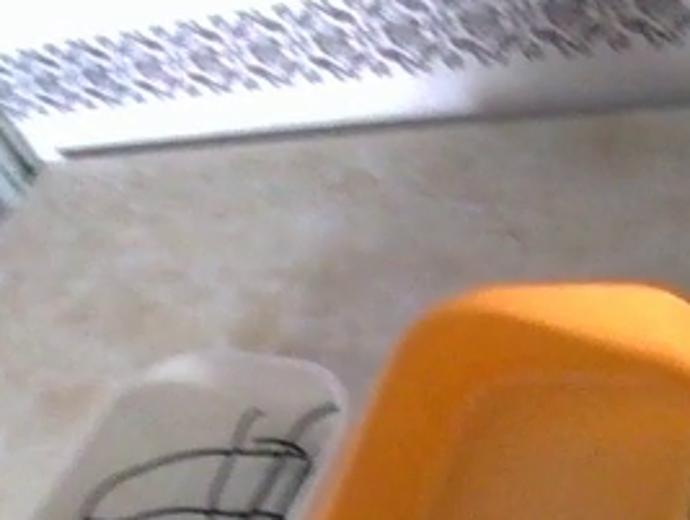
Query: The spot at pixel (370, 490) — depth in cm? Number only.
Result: 48.1
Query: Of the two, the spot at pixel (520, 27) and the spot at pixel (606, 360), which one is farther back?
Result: spot at pixel (520, 27)
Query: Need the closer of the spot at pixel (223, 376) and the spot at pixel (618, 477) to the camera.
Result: spot at pixel (618, 477)
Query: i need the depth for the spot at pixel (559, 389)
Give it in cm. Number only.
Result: 53.3
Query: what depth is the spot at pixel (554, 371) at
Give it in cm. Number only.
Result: 53.5
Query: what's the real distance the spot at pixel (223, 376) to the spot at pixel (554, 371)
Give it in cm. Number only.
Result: 18.4
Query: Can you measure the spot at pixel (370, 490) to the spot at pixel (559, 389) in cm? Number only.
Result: 12.2
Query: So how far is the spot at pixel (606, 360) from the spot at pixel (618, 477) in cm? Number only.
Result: 6.4
